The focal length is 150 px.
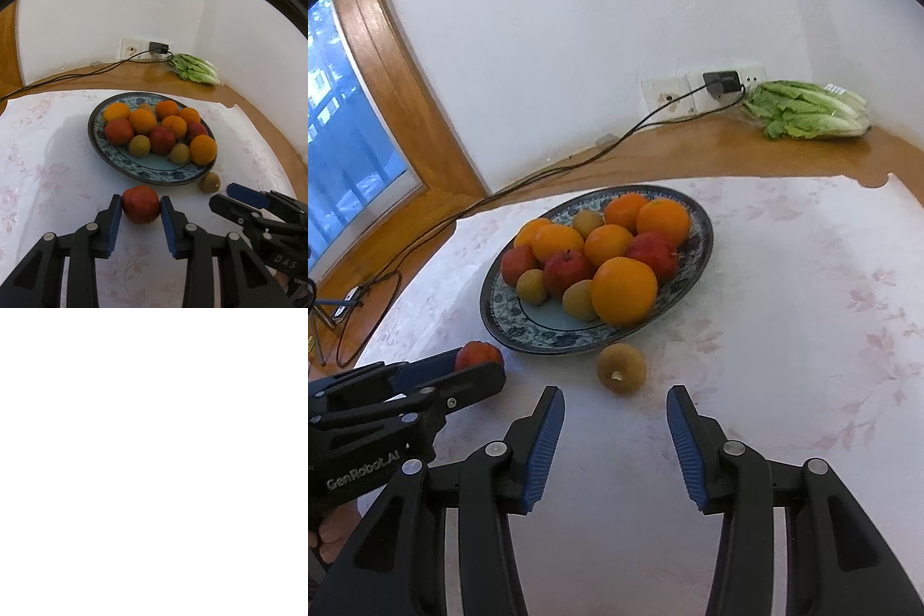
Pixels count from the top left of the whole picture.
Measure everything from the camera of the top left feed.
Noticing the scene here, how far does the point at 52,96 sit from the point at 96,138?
0.563 ft

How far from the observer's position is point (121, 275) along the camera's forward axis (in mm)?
88

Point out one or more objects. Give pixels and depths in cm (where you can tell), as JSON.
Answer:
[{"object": "bagged lettuce", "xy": [195, 69], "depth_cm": 42.3}, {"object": "black charger cable", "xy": [63, 77]}, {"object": "blue patterned plate", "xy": [146, 174], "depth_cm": 14.8}, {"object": "red apple", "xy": [141, 204], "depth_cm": 10.5}, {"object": "loose brown fruit", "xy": [210, 181], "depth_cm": 15.0}]

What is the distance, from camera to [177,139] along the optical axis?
185mm

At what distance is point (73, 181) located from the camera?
12.9 centimetres

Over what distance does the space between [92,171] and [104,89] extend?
21.6cm

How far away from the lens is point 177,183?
13.8 cm

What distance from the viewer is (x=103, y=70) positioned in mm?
352

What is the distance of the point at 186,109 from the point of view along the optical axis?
202 millimetres

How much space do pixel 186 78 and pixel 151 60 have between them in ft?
0.628

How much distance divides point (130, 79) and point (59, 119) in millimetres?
228

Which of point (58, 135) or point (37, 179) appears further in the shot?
point (58, 135)

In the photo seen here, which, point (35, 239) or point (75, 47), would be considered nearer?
point (35, 239)

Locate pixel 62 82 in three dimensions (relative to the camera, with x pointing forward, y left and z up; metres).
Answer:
(0.279, 0.222, 0.185)

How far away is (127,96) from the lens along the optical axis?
0.226 meters

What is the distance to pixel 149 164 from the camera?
0.162 meters

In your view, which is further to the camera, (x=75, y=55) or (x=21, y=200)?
(x=75, y=55)

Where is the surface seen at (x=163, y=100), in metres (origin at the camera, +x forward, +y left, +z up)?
(0.246, -0.017, 0.096)
